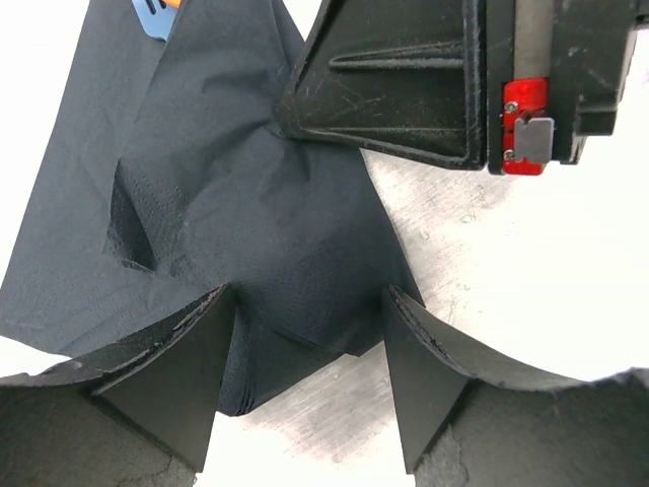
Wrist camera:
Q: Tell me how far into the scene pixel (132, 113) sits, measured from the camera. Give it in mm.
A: 162 millimeters
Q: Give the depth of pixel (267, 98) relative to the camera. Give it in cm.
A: 14.7 centimeters
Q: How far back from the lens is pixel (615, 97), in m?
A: 0.066 meters
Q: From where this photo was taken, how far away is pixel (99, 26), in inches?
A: 6.4 inches
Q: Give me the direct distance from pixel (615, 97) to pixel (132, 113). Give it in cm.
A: 16.2 centimeters
